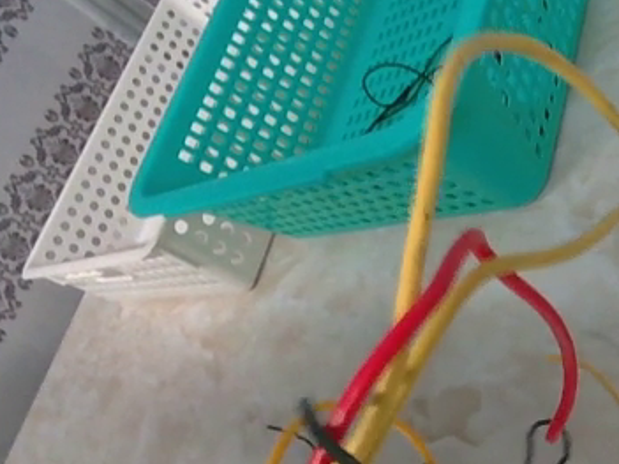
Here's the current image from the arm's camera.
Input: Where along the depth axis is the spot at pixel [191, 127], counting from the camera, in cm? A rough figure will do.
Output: approx. 45 cm
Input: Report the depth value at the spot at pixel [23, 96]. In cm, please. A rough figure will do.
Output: approx. 78 cm
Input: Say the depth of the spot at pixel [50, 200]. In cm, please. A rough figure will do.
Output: approx. 79 cm
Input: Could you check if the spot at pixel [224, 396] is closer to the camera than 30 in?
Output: yes
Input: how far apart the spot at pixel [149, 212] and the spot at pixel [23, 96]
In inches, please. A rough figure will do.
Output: approx. 18 in
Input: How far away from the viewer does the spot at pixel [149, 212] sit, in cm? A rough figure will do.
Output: approx. 40 cm
